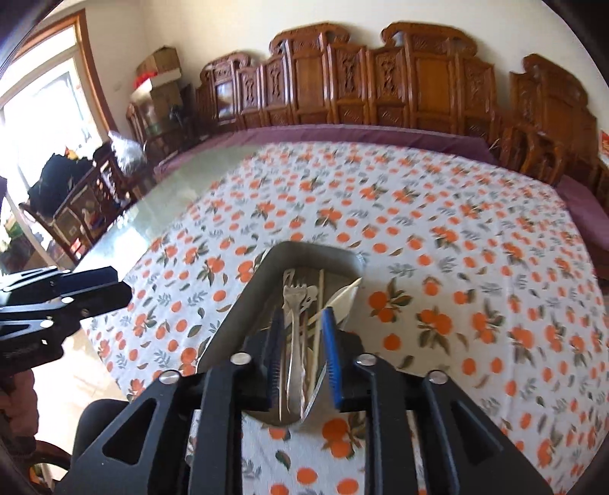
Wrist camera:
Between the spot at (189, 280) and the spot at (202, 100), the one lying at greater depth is the spot at (202, 100).
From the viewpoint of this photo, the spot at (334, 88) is 42 inches away.
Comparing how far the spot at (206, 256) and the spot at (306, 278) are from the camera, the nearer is the spot at (306, 278).
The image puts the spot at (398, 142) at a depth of 34 inches.
